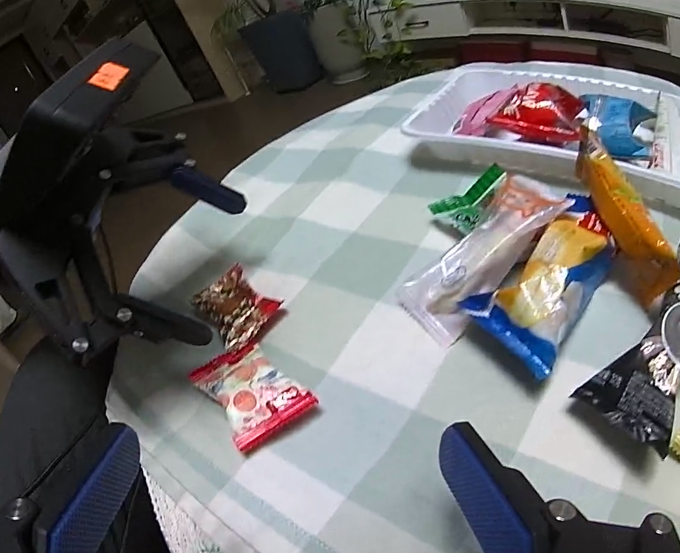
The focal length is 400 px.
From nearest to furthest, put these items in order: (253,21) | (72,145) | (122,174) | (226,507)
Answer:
1. (72,145)
2. (226,507)
3. (122,174)
4. (253,21)

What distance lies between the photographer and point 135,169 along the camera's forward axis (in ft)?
0.739

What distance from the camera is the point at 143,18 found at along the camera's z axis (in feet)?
8.344

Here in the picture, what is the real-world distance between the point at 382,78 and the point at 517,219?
6.844 feet

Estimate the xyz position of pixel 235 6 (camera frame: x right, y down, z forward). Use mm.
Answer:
(-633, -1871, 2215)

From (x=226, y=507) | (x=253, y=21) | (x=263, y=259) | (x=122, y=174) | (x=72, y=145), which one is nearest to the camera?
(x=72, y=145)

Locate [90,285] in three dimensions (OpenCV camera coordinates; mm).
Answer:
(-124, 2, 173)

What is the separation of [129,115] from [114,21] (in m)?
1.133

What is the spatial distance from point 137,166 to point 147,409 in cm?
15.7

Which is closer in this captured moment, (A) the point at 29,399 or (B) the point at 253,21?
(A) the point at 29,399

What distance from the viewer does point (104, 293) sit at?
0.572 ft

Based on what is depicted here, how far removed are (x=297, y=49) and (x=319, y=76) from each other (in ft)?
0.818

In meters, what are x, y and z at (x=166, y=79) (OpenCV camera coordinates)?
(-1.447, -1.781, 2.981)

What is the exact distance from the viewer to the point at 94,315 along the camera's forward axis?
0.174m

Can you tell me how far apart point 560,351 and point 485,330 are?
0.042 meters

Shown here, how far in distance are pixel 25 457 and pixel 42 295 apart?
146mm

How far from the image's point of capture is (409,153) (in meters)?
0.351

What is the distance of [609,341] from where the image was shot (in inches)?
6.49

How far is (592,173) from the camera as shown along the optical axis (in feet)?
0.646

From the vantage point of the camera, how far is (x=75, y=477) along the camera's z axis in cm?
6.7

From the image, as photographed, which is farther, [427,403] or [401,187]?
[401,187]

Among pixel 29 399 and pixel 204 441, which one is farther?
pixel 29 399

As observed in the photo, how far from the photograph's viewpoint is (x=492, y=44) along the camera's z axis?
1.668m
